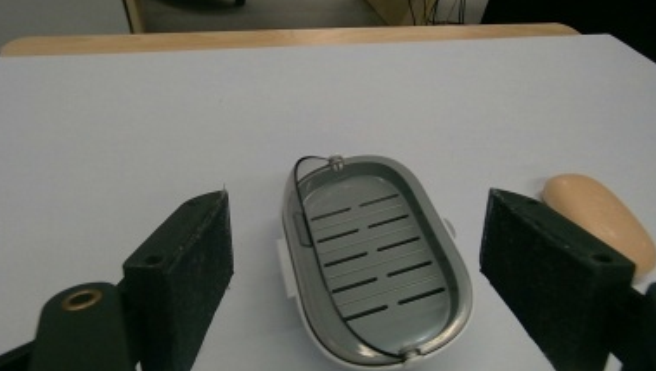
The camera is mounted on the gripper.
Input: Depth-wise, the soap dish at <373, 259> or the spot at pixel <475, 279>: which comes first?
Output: the soap dish at <373, 259>
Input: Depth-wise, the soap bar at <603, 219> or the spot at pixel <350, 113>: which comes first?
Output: the soap bar at <603, 219>
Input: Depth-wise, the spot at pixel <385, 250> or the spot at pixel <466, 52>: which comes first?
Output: the spot at pixel <385, 250>
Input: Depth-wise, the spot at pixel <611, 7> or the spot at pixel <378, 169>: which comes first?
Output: the spot at pixel <378, 169>
